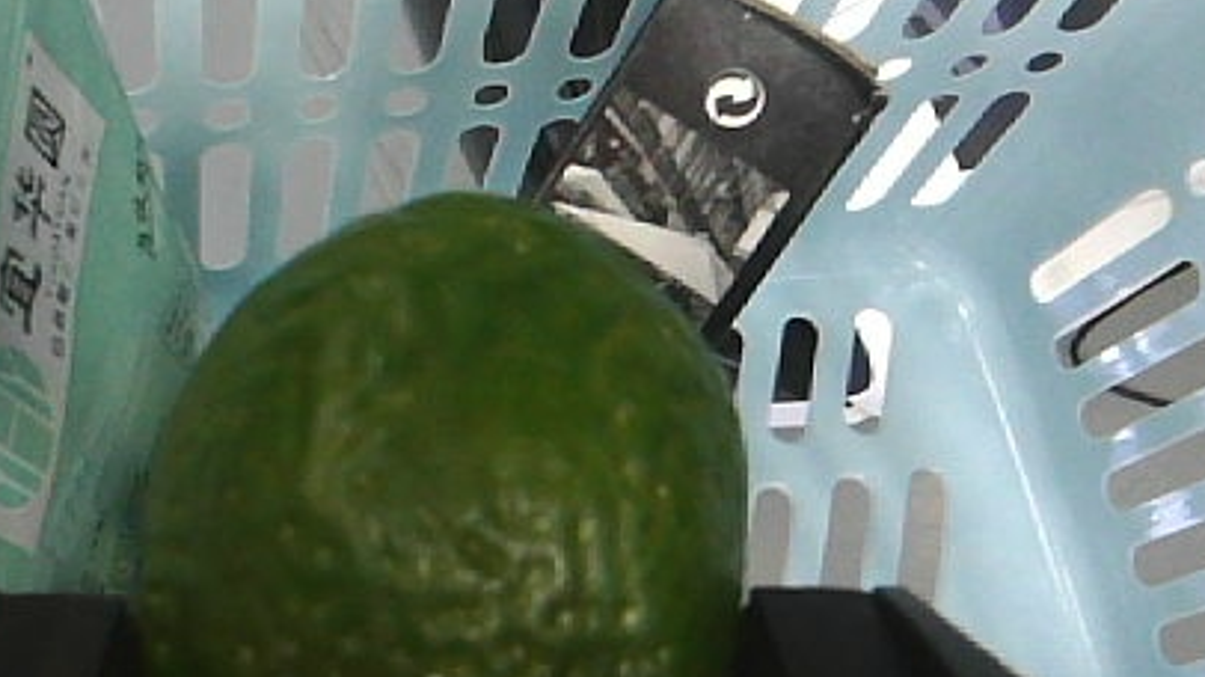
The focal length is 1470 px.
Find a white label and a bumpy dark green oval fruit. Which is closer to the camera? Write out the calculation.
White label: at (28, 322), depth ≈ 19.1 cm
Bumpy dark green oval fruit: at (440, 625), depth ≈ 10.3 cm
Depths: 10.3 < 19.1
Closer: bumpy dark green oval fruit
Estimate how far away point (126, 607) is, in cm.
11.0
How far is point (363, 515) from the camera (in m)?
0.11
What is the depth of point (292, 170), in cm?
27.8
